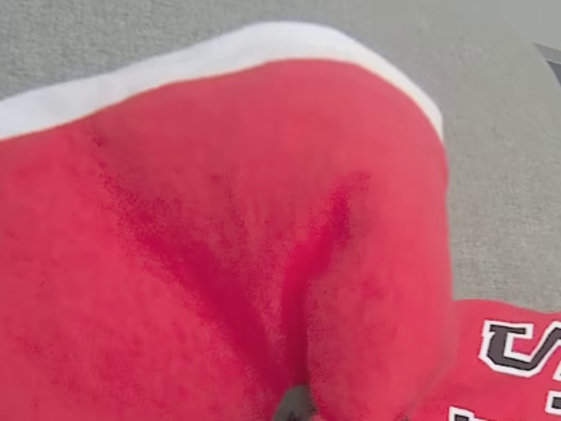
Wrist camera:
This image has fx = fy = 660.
Q1. Give the depth of point 28,42 relative to the camera.
A1. 9.5 inches

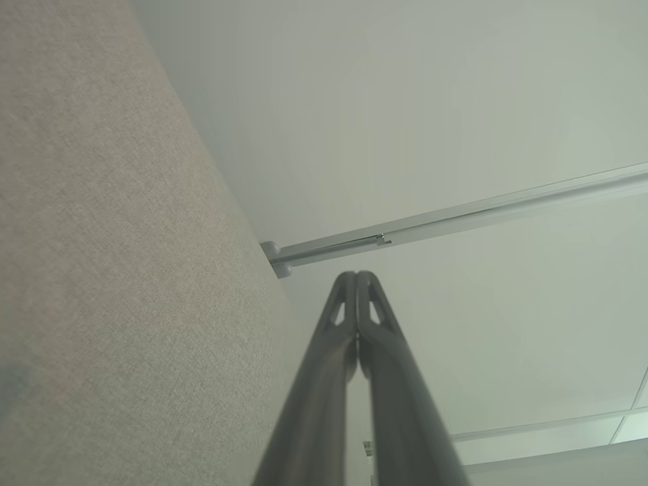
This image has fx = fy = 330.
Q2. Give the depth of point 511,433 relative to the camera.
A2. 44.4 inches

